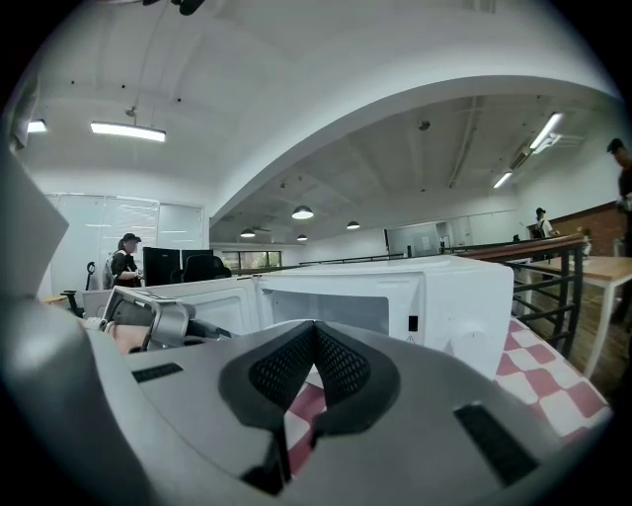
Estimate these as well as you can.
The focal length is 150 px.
[request] Is the spot at pixel x=213, y=165 set back farther from the camera than the spot at pixel x=182, y=279? Return a boolean.
[reply] True
[request] Is the spot at pixel x=215, y=330 set back farther from the camera than the spot at pixel x=272, y=200? Return a boolean.
[reply] False
[request] Is the spot at pixel x=197, y=275 set back farther from the camera than the spot at pixel x=226, y=324? Return a boolean.
[reply] True
[request] Give the depth of the spot at pixel x=323, y=159 relative to the camera. A rough figure will do. Don't use digits.
[reply] Two hundred ninety-five centimetres
[request] Please give distance of the spot at pixel x=323, y=159 from the spot at pixel x=182, y=279. A rough figure will do. Don't use digits.
[reply] Three hundred twenty-three centimetres
[request] Please give distance of the spot at pixel x=215, y=330 from the spot at pixel x=213, y=165. A rough figure will do. Don't use digits.
[reply] Three hundred ninety-eight centimetres
